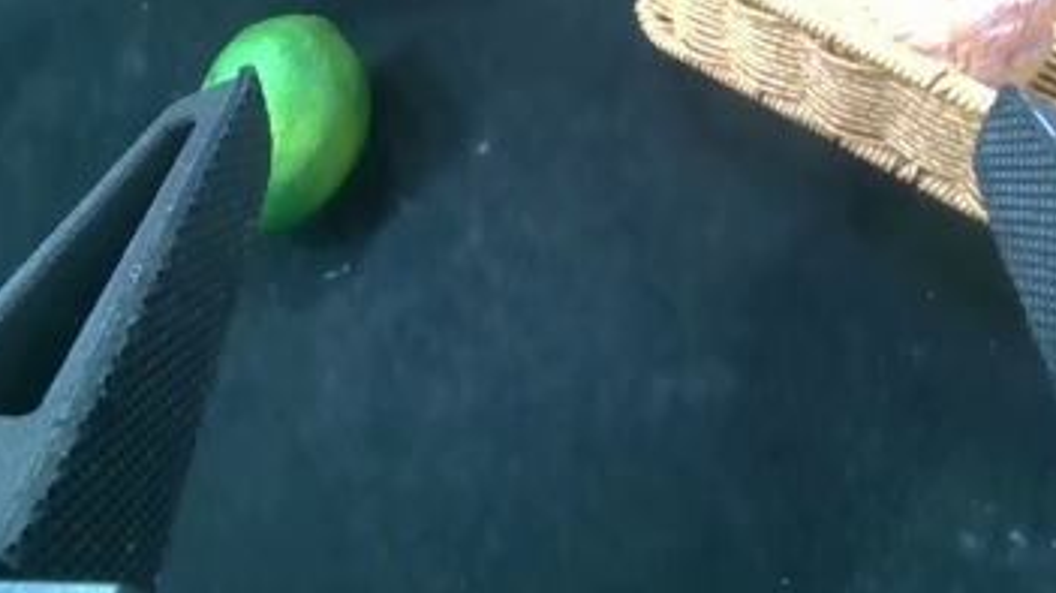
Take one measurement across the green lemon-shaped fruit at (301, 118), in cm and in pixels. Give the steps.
Physical size ≈ 6.8 cm
Opposite edges: (263, 21), (331, 195)
Size in the image = √((331 - 263)² + (195 - 21)²) = 187 px
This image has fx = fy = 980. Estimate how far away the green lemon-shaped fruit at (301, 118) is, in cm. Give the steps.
Depth = focal length · physical size / size in the image = 980 · 6.8 / 187 = 35.6 cm
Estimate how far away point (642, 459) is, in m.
0.307
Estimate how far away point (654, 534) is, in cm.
29.5
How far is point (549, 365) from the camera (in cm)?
32.9
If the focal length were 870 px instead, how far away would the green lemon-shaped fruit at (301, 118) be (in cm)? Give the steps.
Depth = focal length · physical size / size in the image = 870 · 6.8 / 187 = 31.6 cm
